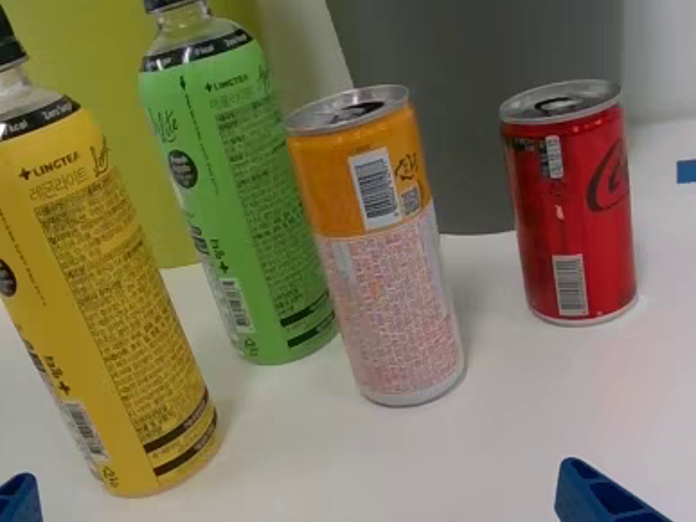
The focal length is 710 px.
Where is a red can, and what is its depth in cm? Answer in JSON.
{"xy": [567, 166], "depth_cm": 29.8}
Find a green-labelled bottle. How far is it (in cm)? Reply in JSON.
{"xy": [213, 107], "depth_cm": 31.6}
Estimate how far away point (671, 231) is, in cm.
38.7
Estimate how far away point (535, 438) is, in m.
0.279
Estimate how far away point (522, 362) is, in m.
0.323
